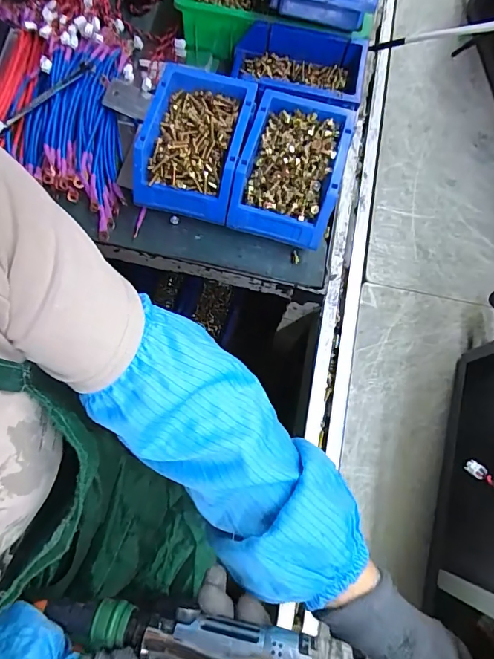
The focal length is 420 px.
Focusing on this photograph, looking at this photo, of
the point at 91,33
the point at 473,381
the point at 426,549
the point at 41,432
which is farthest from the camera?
the point at 91,33

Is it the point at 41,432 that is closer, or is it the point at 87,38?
the point at 41,432

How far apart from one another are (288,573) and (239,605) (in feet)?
0.15

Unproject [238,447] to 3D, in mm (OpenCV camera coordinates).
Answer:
(-6, 79, 282)

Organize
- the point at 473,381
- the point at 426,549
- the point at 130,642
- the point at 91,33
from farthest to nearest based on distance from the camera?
the point at 91,33, the point at 473,381, the point at 426,549, the point at 130,642

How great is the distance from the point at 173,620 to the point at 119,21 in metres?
0.66

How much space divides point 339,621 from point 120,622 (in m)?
0.15

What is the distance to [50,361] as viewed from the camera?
0.24 m

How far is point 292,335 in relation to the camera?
61.0 cm

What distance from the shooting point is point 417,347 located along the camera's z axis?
47.8 cm

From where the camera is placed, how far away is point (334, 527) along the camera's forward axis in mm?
286

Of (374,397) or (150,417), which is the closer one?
(150,417)

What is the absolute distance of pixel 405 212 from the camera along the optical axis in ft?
1.73

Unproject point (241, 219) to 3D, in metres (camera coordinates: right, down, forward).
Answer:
(-0.006, -0.121, 0.454)

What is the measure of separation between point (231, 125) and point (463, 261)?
320 millimetres

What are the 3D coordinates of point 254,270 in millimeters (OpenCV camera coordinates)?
(8, -67, 469)

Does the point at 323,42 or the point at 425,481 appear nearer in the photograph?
the point at 425,481

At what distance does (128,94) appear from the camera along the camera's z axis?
504 millimetres

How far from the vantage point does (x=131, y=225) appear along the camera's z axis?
0.47 m

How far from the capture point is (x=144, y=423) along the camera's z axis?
0.858 feet

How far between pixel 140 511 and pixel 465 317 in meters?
0.43

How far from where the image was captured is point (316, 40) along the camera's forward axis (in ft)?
1.61

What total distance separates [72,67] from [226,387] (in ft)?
1.61
